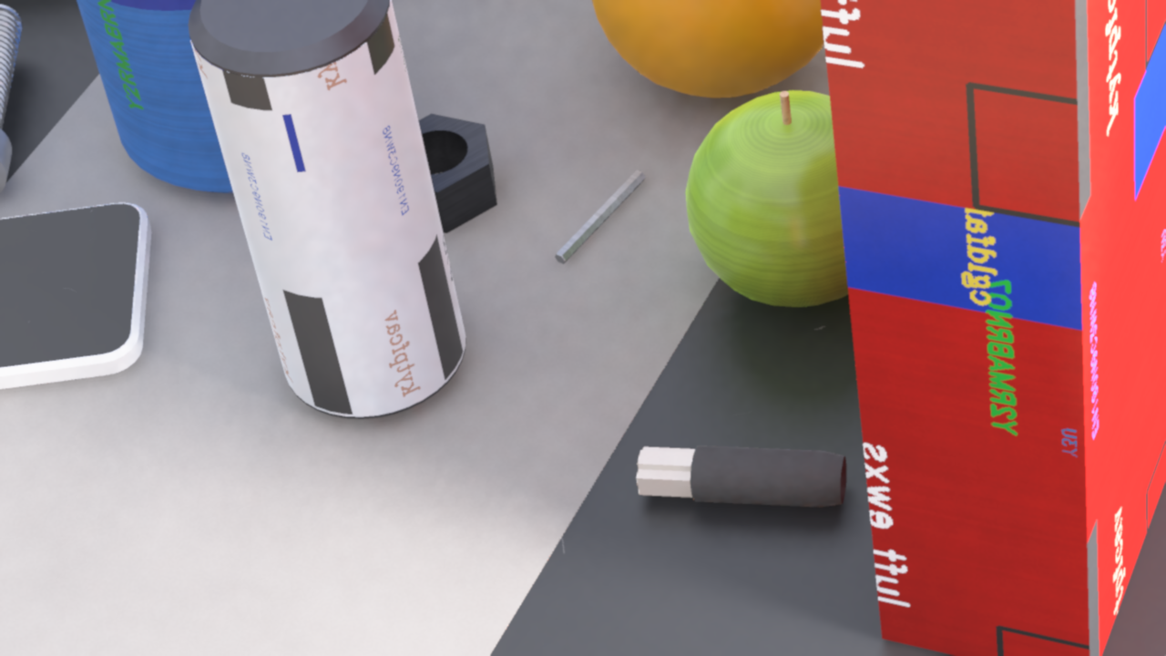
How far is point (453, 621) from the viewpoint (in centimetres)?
79.5

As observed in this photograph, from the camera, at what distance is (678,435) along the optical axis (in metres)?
0.834

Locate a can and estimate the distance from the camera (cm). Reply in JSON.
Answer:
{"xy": [333, 198], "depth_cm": 79.1}

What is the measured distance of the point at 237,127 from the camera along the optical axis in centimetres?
78.1

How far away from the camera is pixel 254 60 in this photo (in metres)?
0.763

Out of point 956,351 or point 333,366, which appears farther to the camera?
point 333,366

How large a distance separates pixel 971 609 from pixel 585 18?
0.297 meters

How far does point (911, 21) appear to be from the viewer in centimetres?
62.2

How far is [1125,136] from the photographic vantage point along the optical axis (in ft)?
2.199

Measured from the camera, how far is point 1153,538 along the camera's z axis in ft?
2.574

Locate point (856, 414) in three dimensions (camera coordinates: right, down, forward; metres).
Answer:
(0.076, 0.024, 0.830)

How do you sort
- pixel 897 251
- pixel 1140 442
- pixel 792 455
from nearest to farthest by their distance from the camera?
pixel 897 251 < pixel 1140 442 < pixel 792 455

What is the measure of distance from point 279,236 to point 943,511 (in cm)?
19.7

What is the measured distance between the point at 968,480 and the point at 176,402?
0.260 meters

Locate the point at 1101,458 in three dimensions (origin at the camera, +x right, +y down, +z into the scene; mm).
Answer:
(123, 31, 712)

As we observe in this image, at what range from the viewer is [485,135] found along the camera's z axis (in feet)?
2.986

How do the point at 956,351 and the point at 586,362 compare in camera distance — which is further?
the point at 586,362

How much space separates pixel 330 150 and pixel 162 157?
156 millimetres
